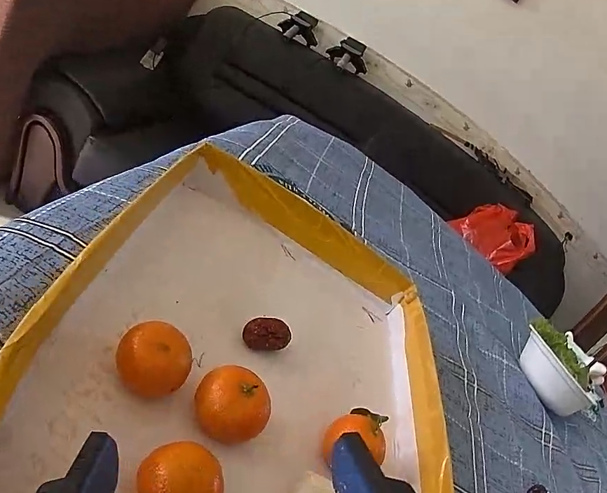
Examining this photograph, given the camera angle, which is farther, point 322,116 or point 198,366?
point 322,116

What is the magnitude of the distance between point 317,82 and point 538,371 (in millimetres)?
1334

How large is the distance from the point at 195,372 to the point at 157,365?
44mm

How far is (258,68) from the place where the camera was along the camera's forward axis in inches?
60.07

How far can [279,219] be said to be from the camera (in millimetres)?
374

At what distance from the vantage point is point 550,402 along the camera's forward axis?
46.6 cm

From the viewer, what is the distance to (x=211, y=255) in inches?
11.84

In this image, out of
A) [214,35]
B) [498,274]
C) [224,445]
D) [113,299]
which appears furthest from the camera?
[214,35]

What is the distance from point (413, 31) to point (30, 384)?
1860mm

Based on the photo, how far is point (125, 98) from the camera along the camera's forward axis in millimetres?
1205

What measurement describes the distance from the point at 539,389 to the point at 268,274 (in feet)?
1.298

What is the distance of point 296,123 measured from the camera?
72.5 cm

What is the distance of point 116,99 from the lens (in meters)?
1.173

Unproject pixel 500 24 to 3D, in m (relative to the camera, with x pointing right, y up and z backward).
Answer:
(0.862, 0.963, -1.519)

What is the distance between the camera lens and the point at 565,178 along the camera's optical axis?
1.706 meters

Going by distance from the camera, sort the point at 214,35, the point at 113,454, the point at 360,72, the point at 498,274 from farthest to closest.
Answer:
1. the point at 360,72
2. the point at 214,35
3. the point at 498,274
4. the point at 113,454

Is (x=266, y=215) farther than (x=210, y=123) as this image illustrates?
No

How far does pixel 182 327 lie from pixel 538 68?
1.914 m

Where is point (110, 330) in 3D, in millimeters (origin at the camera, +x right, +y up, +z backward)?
(-97, -41, -198)

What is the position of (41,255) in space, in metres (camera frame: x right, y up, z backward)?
(-0.144, 0.000, -0.207)

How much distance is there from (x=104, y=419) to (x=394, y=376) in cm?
23.4

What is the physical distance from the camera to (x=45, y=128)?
113.1cm

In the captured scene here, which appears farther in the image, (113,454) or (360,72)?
(360,72)
